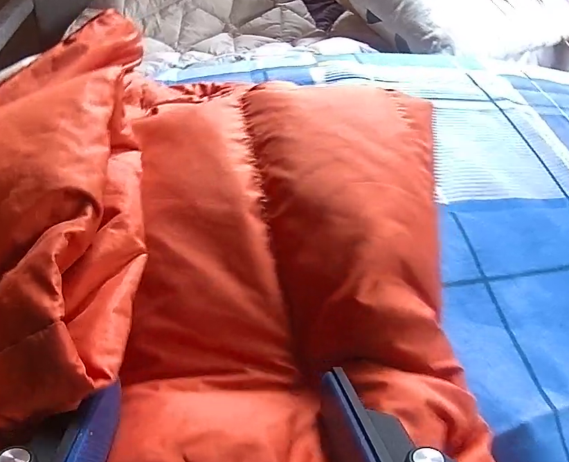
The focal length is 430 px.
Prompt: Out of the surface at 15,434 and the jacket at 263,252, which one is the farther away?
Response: the jacket at 263,252

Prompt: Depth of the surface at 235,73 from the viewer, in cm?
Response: about 31.1 cm

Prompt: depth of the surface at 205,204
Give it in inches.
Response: about 5.7 in

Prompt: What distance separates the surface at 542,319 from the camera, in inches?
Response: about 6.9 in

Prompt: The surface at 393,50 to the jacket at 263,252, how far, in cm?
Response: about 53.7 cm

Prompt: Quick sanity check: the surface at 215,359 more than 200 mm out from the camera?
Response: no

